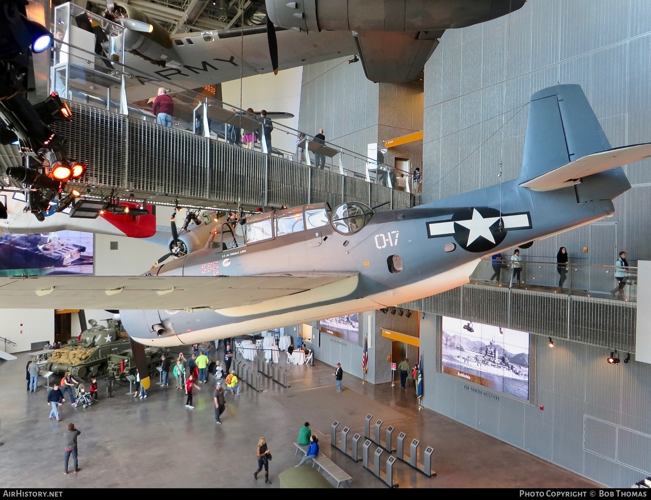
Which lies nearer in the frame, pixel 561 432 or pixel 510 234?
pixel 510 234

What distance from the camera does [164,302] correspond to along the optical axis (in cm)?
458

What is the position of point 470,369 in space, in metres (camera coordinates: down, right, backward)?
(3.54, 4.29, -11.23)

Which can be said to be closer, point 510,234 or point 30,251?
point 510,234

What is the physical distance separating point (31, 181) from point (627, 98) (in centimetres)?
1166

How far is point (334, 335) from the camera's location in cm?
1761

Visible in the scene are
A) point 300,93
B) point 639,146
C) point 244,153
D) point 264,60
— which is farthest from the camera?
point 300,93

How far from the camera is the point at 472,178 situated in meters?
12.2

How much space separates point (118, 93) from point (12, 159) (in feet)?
6.08

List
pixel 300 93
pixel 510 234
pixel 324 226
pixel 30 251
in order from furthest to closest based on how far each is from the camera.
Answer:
pixel 300 93 > pixel 30 251 > pixel 324 226 > pixel 510 234

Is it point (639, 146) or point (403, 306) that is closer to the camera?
point (639, 146)

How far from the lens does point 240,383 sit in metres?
14.0

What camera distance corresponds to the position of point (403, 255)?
580 centimetres

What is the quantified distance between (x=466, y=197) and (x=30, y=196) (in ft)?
19.8

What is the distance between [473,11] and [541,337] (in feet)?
28.2

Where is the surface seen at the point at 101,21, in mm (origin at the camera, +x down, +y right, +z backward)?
(-3781, -3712, -6266)

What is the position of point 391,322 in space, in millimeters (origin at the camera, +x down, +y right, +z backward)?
(3000, 2746, -15758)

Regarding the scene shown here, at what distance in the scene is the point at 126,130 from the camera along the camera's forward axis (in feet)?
20.6

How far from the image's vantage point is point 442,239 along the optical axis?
566cm

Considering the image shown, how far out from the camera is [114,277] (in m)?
3.72

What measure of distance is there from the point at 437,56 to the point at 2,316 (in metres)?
22.6

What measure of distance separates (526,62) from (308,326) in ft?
47.6

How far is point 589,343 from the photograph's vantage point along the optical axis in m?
7.81
